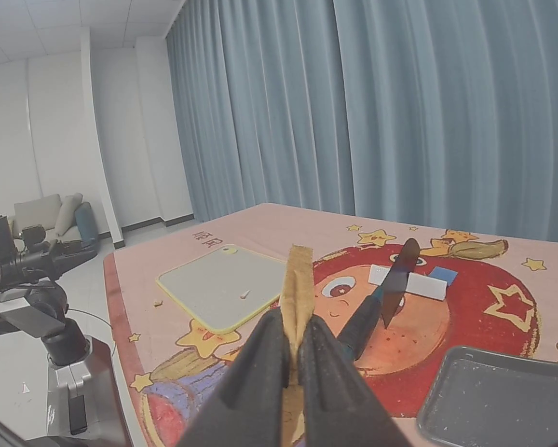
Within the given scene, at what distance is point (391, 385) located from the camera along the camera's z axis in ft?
0.677

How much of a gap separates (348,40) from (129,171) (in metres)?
3.565

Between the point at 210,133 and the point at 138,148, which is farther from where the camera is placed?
the point at 138,148

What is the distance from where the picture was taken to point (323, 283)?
0.397m

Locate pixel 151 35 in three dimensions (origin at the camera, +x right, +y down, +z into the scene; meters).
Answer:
(-1.993, -2.739, 2.902)

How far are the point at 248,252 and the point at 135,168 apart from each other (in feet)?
12.015

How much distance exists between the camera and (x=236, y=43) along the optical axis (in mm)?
1645

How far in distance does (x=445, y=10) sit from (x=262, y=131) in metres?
1.352

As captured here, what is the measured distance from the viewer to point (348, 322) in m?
0.229

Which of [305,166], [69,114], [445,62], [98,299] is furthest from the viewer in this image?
[69,114]

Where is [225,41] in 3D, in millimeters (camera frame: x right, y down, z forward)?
(-482, -1522, 1766)

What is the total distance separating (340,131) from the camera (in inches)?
44.67

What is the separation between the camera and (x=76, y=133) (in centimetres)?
281.5

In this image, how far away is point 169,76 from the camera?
10.512 ft

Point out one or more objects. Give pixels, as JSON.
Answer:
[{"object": "bread", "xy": [297, 279]}]

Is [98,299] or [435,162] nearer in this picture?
[435,162]

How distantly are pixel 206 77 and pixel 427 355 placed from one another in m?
2.678

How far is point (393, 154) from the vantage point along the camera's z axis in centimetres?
96.4
